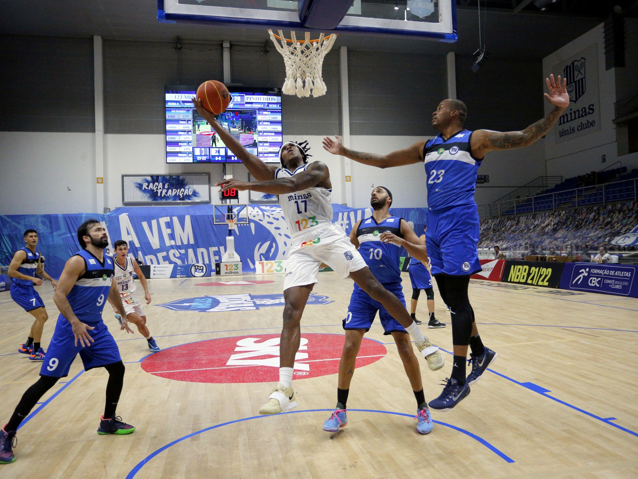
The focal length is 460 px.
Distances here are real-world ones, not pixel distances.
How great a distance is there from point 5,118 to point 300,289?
24.5m

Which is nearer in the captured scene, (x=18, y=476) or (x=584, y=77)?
(x=18, y=476)

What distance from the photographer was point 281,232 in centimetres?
2300

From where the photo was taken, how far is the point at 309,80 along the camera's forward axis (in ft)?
46.7

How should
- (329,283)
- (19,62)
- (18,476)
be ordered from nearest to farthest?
(18,476), (329,283), (19,62)

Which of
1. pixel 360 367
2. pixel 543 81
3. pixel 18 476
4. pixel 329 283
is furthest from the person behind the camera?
pixel 543 81

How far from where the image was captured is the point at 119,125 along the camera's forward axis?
2263 cm

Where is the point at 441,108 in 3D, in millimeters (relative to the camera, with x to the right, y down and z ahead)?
(959, -1030, 3630)

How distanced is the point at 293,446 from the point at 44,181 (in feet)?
77.0

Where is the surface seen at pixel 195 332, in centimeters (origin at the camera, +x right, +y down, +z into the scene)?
(-206, 155, 772)

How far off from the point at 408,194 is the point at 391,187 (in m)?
1.06

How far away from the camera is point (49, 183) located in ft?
73.1

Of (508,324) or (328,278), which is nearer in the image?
(508,324)

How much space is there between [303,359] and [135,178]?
1964 centimetres

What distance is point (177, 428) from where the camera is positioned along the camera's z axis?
358 centimetres

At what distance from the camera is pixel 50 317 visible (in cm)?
1028

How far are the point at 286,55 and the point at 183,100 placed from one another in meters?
9.73

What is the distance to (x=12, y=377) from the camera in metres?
5.29

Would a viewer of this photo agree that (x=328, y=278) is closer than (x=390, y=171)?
Yes

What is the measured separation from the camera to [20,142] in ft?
72.4

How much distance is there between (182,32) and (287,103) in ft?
20.0

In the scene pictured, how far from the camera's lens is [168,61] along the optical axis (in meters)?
23.3

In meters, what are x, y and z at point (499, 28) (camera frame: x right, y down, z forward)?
(9.17, -10.69, 23.46)
